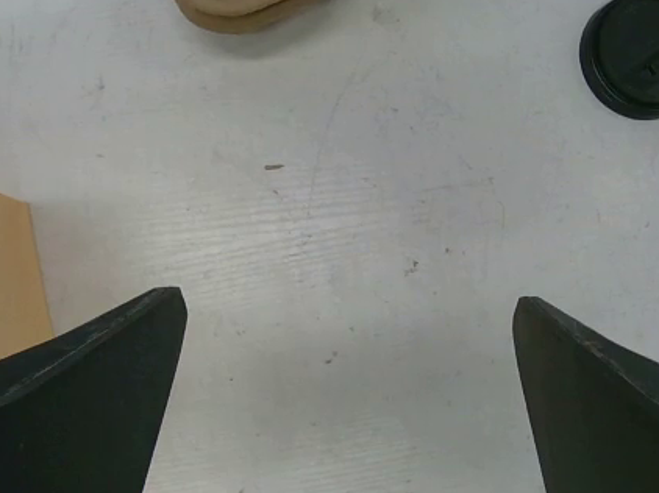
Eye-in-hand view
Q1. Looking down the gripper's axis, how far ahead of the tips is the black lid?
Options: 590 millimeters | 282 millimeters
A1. 282 millimeters

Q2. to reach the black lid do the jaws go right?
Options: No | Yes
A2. Yes

